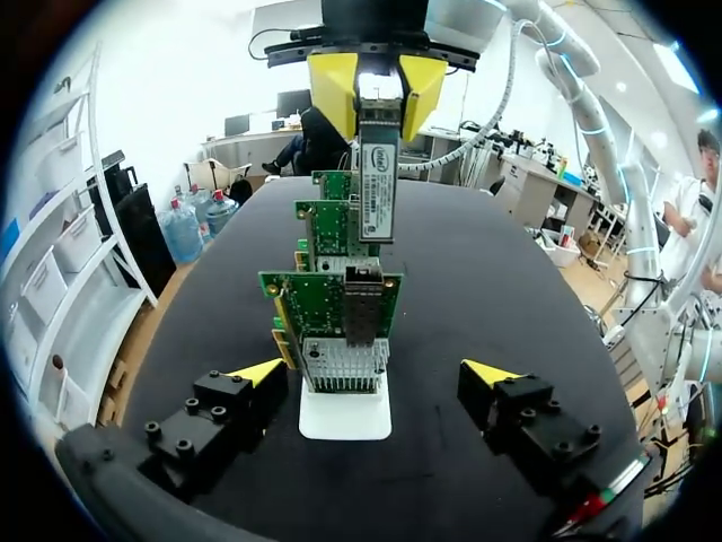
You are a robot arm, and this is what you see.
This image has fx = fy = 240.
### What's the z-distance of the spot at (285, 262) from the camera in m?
0.339 metres.

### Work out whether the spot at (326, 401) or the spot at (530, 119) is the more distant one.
The spot at (530, 119).

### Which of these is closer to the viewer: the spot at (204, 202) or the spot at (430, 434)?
The spot at (430, 434).

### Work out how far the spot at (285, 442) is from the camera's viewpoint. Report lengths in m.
0.158 metres.

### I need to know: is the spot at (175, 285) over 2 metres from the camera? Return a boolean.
False

